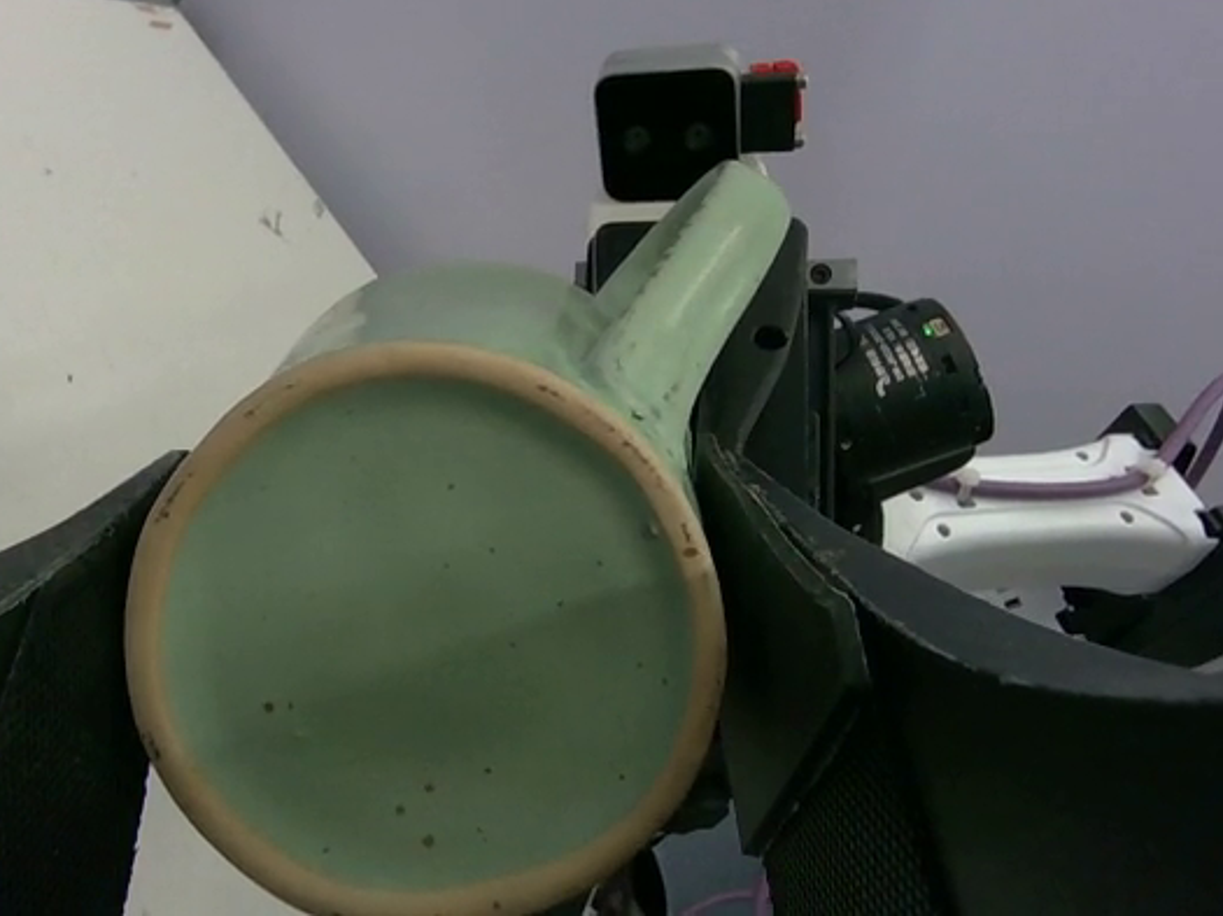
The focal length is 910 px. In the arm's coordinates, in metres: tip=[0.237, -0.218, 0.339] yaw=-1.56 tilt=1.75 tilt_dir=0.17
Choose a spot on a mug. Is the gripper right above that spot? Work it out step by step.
Mug: pixel (420, 684)
Spot straight below the gripper: below the image
Gap right in the image ≈ -0.010 m
Gap up in the image ≈ -0.042 m, ignoring height (the point only appears above the landing spot because of the viewpoint)
Image right, in the arm's axes = (cos(yaw), sin(yaw)) = (cos(-1.56), sin(-1.56)) = (0.011, -1.000)
Image up, in the arm's axes = (-sin(yaw), cos(yaw)) = (1.000, 0.011)
Move = gap right × image right + gap up × image up = -0.010 × (0.011, -1.000) + (-0.042) × (1.000, 0.011) = (-0.042, 0.010) m
New position = tip + move = (0.237, -0.218) + (-0.042, 0.010) = (0.195, -0.208) m
Length of the move = √((-0.042)² + 0.010²) = 0.043 m
Lined up (within 0.02 m)? 0.043 ≥ 0.02, so no
